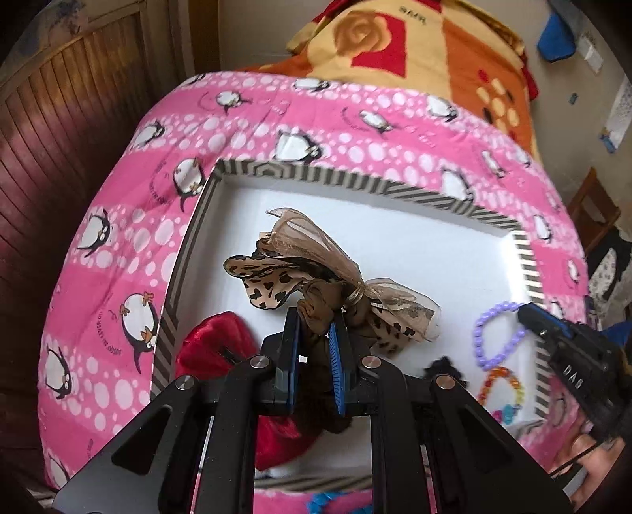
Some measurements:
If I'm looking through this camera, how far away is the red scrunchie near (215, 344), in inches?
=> 5.0 inches.
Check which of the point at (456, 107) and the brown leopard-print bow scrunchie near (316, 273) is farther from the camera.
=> The point at (456, 107).
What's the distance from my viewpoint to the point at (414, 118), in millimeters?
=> 270 millimeters.
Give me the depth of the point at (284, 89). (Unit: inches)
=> 10.8 inches.
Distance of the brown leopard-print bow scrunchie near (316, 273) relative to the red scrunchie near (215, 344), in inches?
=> 2.8 inches.
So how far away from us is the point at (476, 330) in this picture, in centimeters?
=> 17.6 centimeters.
